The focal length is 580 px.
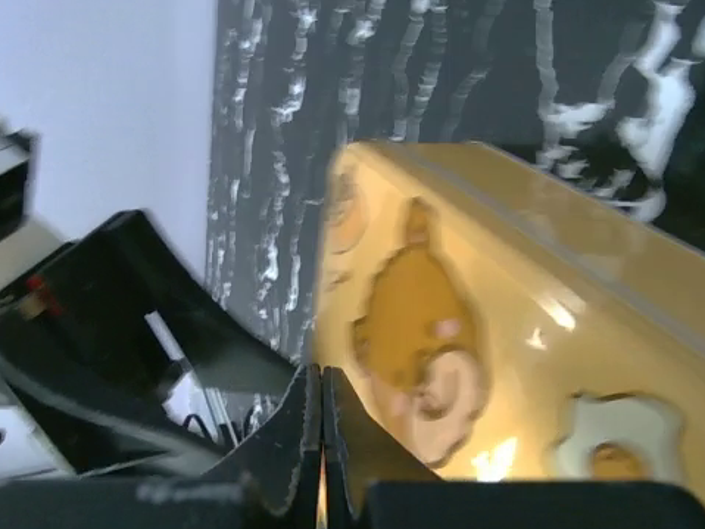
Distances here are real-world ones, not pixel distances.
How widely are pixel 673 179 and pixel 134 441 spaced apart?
214 millimetres

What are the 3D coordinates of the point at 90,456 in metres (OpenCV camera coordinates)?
(-0.112, 0.082, 0.238)

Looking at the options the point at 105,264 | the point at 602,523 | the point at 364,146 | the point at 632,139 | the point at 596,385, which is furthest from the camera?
the point at 105,264

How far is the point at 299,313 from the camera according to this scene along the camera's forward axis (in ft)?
1.488

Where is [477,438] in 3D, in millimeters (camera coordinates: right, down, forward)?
(35, 48, 160)

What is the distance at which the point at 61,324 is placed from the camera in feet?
0.799

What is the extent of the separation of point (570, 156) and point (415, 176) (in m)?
0.058

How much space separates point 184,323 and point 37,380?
0.254ft

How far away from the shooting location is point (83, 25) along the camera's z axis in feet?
1.984

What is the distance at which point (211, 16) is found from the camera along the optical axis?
0.617 m

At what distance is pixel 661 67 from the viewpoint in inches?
6.72

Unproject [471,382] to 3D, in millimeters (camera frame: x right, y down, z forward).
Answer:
(33, 33, 161)

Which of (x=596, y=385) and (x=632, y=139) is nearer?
(x=596, y=385)

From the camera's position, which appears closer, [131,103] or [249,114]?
[249,114]

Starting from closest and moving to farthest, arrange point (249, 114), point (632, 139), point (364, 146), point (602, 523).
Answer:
point (602, 523) → point (632, 139) → point (364, 146) → point (249, 114)

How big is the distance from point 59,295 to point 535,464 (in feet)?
0.666

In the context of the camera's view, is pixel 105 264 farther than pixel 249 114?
No

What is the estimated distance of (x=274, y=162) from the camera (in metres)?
0.478

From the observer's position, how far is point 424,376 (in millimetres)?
182

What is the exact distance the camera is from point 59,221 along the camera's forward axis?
0.710m

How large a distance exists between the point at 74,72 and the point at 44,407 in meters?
0.515

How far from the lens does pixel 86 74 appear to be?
632 mm

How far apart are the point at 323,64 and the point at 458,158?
19.5cm
